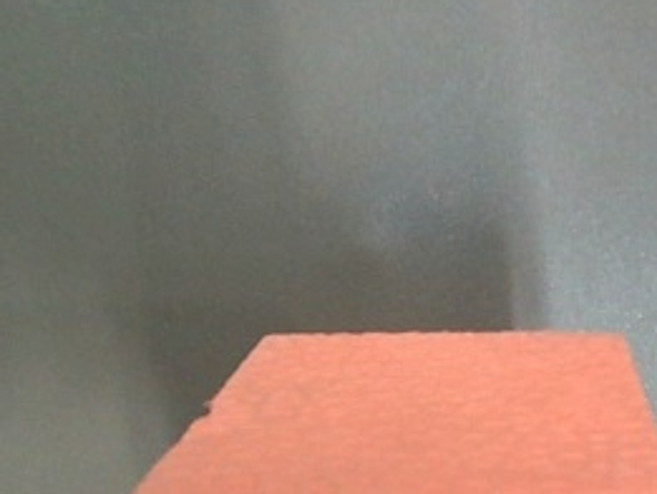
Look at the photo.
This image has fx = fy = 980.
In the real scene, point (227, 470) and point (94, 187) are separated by 11.0 centimetres, point to point.
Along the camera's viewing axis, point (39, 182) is 21.7 centimetres out.
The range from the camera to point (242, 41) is 21.0 centimetres.
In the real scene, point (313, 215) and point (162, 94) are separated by 4.0 centimetres, point to point.
